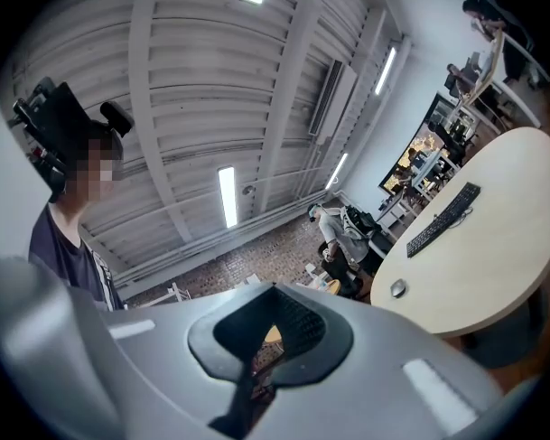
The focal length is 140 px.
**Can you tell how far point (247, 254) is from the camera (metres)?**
Looks like 2.965 metres.

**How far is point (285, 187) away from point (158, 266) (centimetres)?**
Approximately 329.9 centimetres.

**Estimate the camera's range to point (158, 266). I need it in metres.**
1.990 metres or so.

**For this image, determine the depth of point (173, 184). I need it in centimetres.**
169.8 centimetres from the camera.

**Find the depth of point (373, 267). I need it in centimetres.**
It's about 130.8 centimetres away.

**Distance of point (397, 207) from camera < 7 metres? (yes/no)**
Yes

